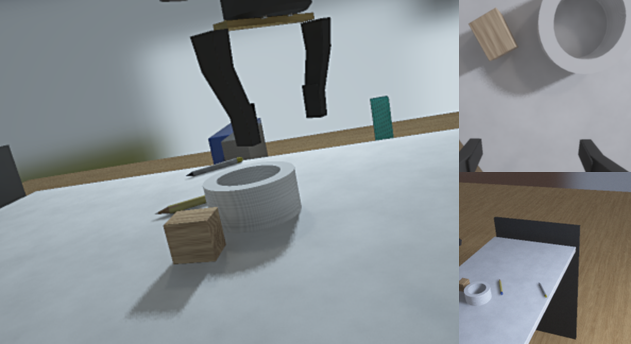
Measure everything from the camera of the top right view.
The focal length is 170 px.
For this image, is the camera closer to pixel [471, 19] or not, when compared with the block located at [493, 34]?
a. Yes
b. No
b
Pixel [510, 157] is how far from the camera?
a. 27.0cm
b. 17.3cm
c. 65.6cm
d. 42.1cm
a
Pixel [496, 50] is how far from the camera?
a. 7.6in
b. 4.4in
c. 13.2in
a
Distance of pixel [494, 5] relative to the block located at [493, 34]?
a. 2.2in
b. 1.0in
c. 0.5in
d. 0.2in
a
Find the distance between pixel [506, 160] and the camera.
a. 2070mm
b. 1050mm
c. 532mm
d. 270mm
d
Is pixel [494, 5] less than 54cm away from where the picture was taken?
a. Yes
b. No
a
